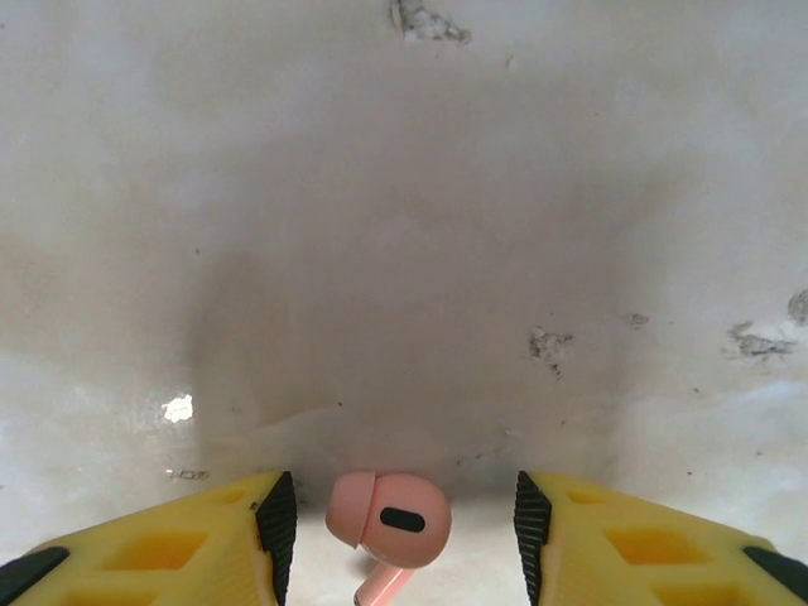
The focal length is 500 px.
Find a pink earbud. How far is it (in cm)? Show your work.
Position in the image: (397, 514)
Opposite edges: (338, 539), (447, 539)
Size in pixels = 447 - 338 = 109 px
Actual size: about 1.9 cm
Depth = focal length * actual size / size in pixels = 500 * 1.9 / 109 = 8.7 cm
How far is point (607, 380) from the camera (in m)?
0.088
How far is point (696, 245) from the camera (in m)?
0.081
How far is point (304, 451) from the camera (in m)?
0.091
